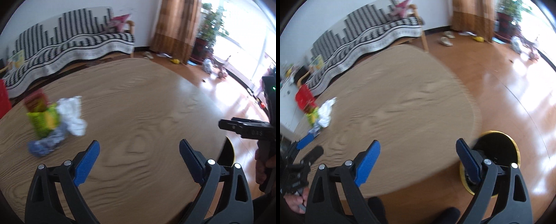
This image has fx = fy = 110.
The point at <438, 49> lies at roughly 44 inches from the camera.
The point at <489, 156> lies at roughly 17 inches from the camera.
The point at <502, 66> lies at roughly 31 inches from the camera.
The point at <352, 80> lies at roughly 14 inches from the camera.
